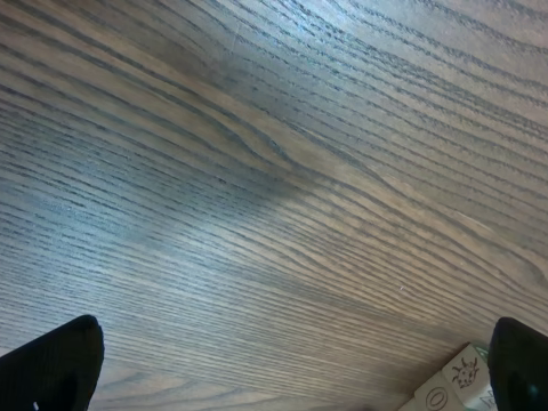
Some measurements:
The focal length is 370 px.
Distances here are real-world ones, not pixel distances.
spatial distance the point at (15, 87) to the point at (364, 94):
127 millimeters
nearest pick (the point at (15, 87), the point at (83, 393)):
the point at (83, 393)
the point at (127, 266) depth:
174 millimeters
farther of the point at (364, 94) and the point at (547, 137):
the point at (547, 137)
lens-to-point at (225, 174) distance:
159 millimeters
the point at (81, 177) distance from viewpoint:
149 millimeters
